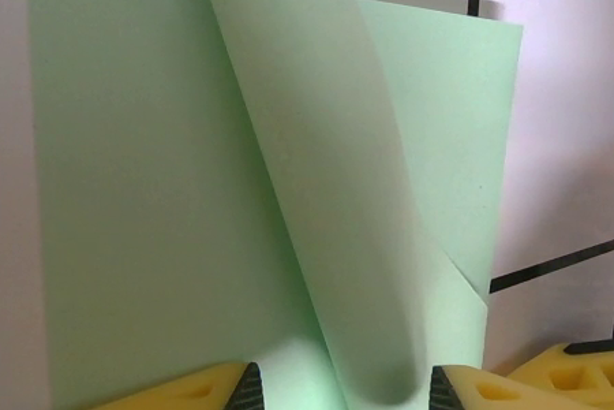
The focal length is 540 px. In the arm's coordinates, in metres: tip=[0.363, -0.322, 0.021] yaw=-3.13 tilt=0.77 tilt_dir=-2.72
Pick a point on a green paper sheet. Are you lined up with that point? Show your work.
Green paper sheet: at (377, 105)
Going straight down, the gripper lands at: (304, 363)
Offset right in the image ≈ 0.009 m
Offset up in the image ≈ 0.048 m
Image right, in the arm's axes = (cos(yaw), sin(yaw)) = (cos(-3.13), sin(-3.13)) = (-1.000, -0.012)
Image up, in the arm's axes = (-sin(yaw), cos(yaw)) = (0.012, -1.000)
Move = offset right * image right + offset up * image up = 0.009 * (-1.000, -0.012) + 0.048 * (0.012, -1.000) = (-0.008, -0.048) m
Goal = tip + move = (0.363, -0.322) + (-0.008, -0.048) = (0.355, -0.370) m
Length of the move = sqrt((-0.008)^2 + (-0.048)^2) = 0.049 m
Lined up (within 0.02 m)? 0.049 >= 0.02, so no
